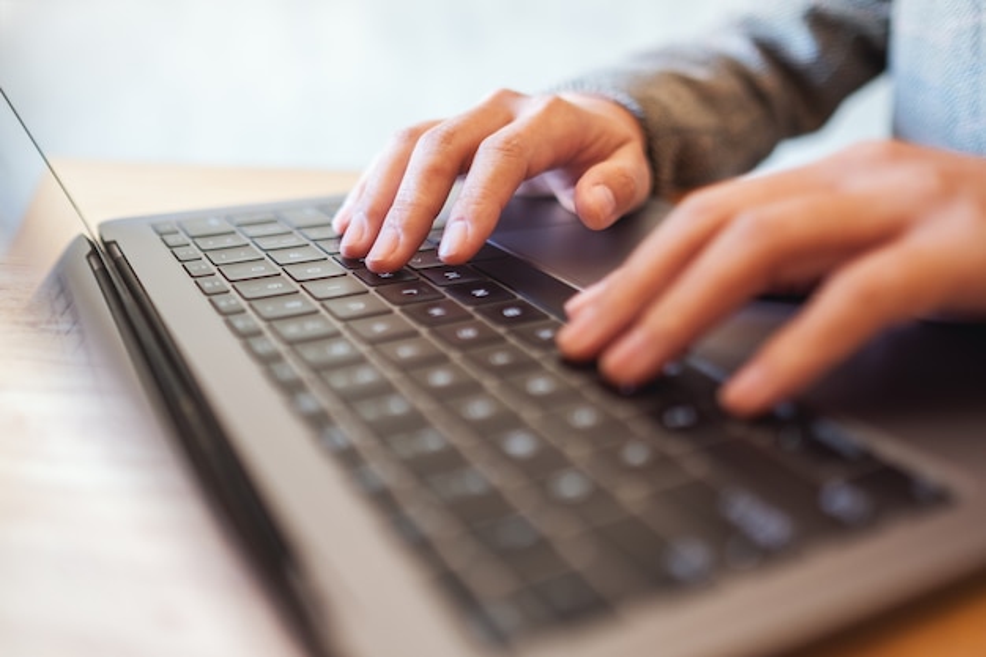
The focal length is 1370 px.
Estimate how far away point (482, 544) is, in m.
0.258
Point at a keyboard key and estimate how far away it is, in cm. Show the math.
Position in the image: (468, 493)
Opposite edges: (427, 476), (509, 512)
Span in the image = sqrt((509 - 427)^2 + (512 - 476)^2) = 90 px
Real span ≈ 1.8 cm
Depth = focal length * real span / span in the image = 1370 * 1.8 / 90 = 27.4 cm
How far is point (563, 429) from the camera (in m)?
0.293
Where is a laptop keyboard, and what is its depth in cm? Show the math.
Position in the image: (526, 432)
Opposite edges: (161, 237), (930, 508)
Span in the image = sqrt((930 - 161)^2 + (508 - 237)^2) = 815 px
Real span ≈ 17.2 cm
Depth = focal length * real span / span in the image = 1370 * 17.2 / 815 = 28.9 cm
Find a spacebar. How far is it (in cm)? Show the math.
Position in the image: (528, 282)
Opposite edges: (474, 262), (564, 301)
Span in the image = sqrt((564 - 474)^2 + (301 - 262)^2) = 98 px
Real span ≈ 2.9 cm
Depth = focal length * real span / span in the image = 1370 * 2.9 / 98 = 40.5 cm
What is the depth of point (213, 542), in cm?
28.2
